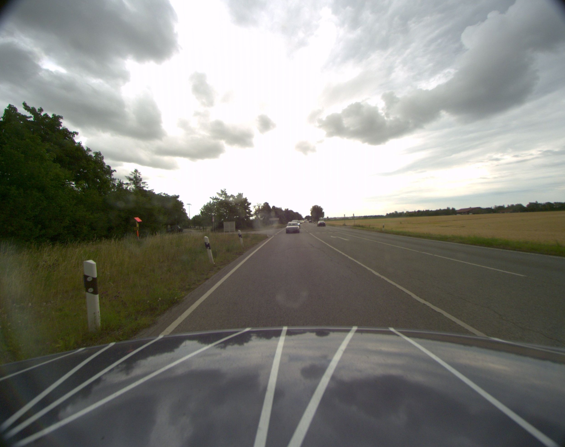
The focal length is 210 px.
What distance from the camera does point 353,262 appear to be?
7907 mm

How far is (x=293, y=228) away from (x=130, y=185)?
4499cm

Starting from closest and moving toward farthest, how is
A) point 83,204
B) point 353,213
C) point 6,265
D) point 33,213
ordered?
1. point 6,265
2. point 33,213
3. point 83,204
4. point 353,213

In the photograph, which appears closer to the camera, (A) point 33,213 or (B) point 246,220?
(A) point 33,213

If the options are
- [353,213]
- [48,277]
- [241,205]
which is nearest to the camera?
[48,277]

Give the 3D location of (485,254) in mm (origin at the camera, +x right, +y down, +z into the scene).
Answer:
(9082, 1380, 9045)

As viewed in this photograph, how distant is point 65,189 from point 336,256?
15268 millimetres

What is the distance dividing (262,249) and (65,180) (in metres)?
12.2

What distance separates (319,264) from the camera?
7.62 metres

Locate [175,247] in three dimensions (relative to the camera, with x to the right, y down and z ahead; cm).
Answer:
(-578, 128, 1137)

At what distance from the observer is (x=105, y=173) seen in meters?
21.5

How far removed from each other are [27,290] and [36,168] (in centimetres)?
1162

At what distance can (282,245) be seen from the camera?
13894 mm

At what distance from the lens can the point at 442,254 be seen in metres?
9.13

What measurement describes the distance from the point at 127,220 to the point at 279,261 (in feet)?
52.3

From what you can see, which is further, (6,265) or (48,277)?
(6,265)

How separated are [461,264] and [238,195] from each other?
5383cm

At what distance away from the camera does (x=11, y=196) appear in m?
8.92

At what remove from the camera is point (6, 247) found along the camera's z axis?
9982 millimetres

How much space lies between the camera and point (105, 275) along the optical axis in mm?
6474

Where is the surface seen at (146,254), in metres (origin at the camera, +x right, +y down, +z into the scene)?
(-6.49, 1.49, 9.99)

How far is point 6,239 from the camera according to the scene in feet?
32.4

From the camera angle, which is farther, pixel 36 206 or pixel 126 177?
pixel 126 177
